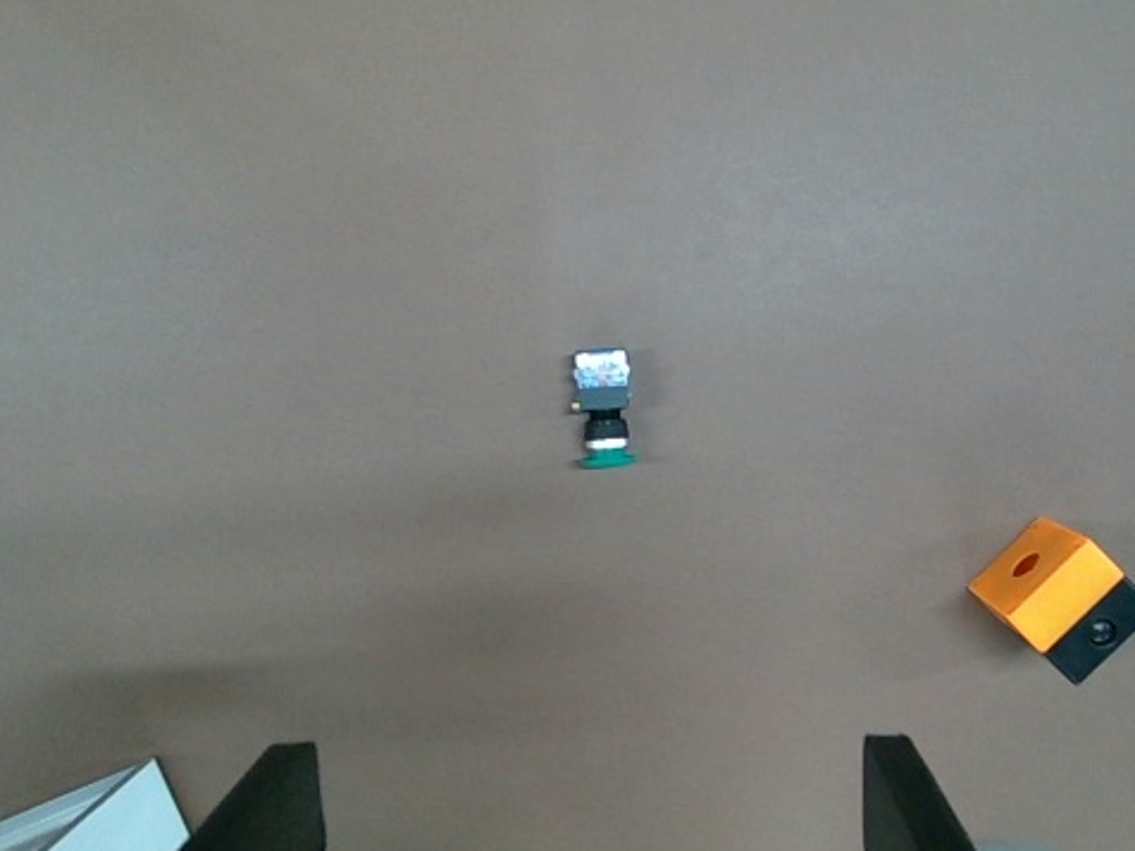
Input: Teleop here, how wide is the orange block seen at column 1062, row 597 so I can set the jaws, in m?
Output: Approx. 0.10 metres
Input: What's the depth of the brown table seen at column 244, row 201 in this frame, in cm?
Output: Approx. 62 centimetres
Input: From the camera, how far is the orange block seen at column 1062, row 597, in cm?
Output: Approx. 57 centimetres
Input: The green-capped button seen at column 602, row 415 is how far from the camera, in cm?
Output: Approx. 61 centimetres
